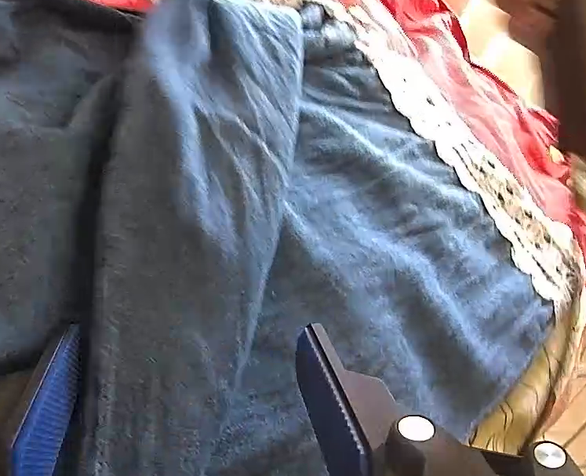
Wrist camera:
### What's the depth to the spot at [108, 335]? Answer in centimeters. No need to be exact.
11

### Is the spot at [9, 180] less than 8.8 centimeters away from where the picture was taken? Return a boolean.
false

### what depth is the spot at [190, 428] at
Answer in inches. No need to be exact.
4

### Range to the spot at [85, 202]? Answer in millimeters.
121

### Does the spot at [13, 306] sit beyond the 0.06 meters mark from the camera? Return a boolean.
true

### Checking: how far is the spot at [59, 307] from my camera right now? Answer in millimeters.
106

